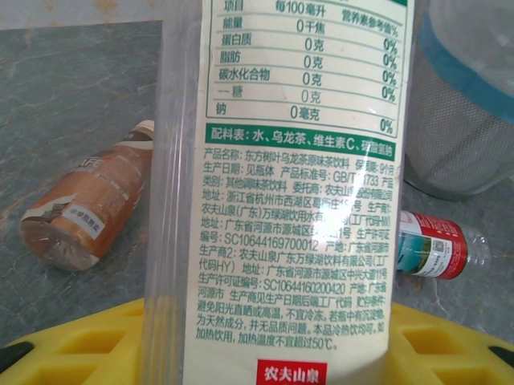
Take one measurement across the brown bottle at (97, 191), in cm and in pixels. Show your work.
Real span ≈ 5.7 cm
Edges: (75, 167), (125, 222)
Span in pixels = √((125 - 75)² + (222 - 167)²) = 74 px
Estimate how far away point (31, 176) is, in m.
0.29
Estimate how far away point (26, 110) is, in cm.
33.1
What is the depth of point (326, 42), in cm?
5.6
